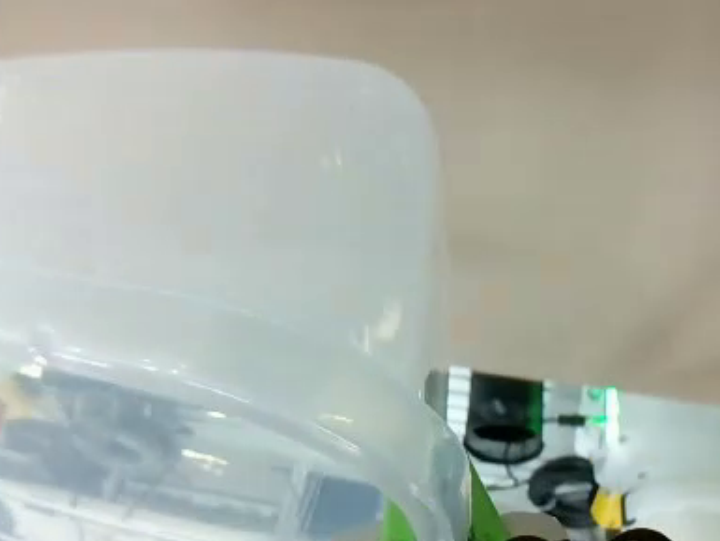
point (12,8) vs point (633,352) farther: point (633,352)
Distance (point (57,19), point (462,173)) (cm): 24
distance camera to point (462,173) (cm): 36
